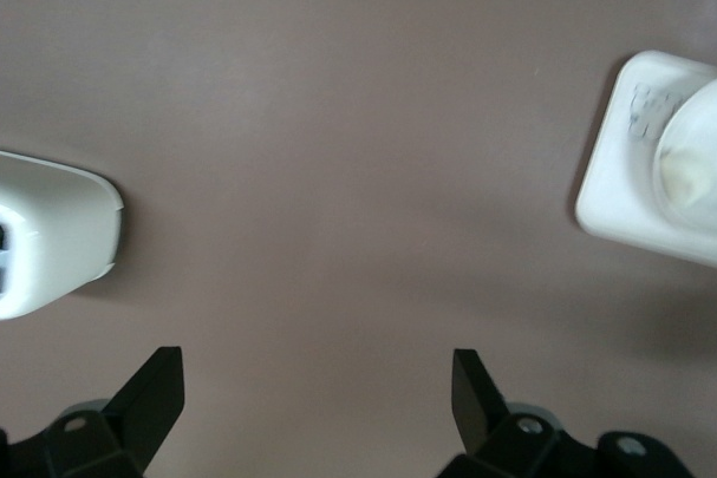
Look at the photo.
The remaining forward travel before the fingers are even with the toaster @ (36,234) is 0.25 meters.
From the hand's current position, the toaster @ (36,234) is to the left.
